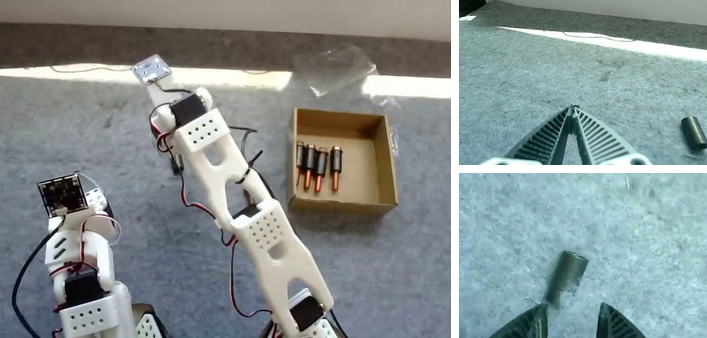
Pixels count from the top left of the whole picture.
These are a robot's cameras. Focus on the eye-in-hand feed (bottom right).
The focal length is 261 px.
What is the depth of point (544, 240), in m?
0.178
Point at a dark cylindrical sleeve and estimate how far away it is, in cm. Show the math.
Location: (569, 274)
Edge pixels: (552, 274), (578, 285)
Size in pixels = √((578 - 552)² + (285 - 274)²) = 28 px
Physical size ≈ 1.9 cm
Depth = focal length · physical size / size in pixels = 261 · 1.9 / 28 = 17.7 cm
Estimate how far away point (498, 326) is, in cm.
18.6
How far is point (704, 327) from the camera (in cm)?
18.4
